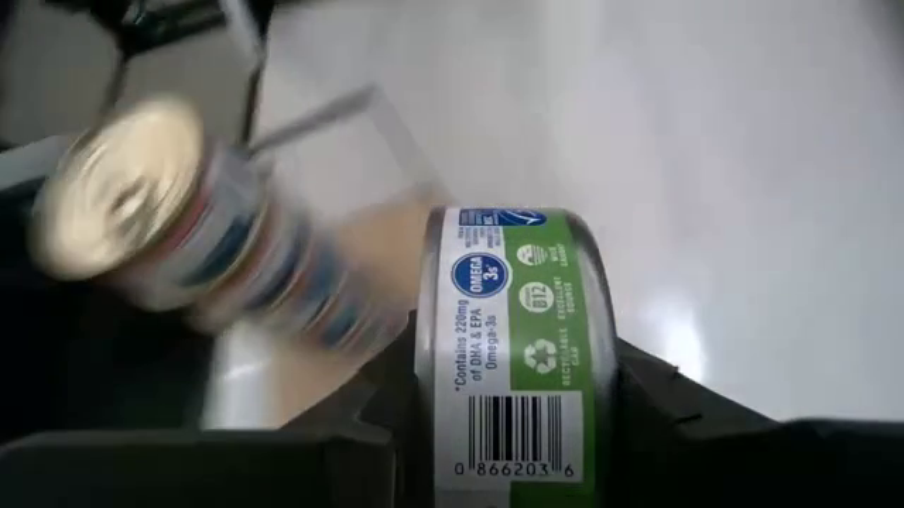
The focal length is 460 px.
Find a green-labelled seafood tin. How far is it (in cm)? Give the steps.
Position in the image: (516, 354)
Opposite edges: (415, 357), (615, 357)
Span in pixels = 615 - 415 = 200 px
Real span: about 3.4 cm
Depth = focal length * real span / span in pixels = 460 * 3.4 / 200 = 7.8 cm
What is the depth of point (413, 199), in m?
0.51
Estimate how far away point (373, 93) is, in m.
0.59
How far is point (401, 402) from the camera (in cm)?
6.6
